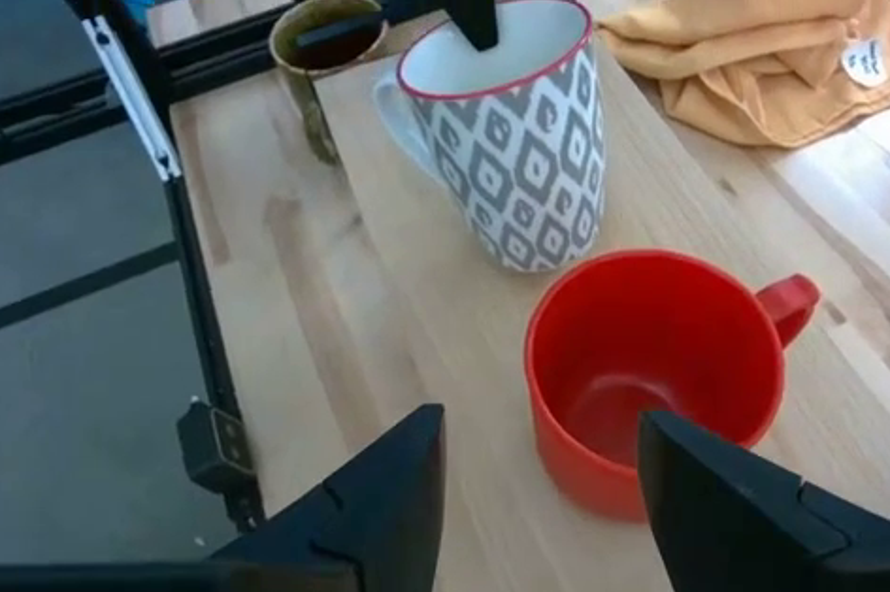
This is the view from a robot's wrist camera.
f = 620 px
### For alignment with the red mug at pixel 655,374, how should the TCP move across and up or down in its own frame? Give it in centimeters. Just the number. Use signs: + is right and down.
6.0, 6.3

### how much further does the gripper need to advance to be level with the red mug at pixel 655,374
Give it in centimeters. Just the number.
15.8

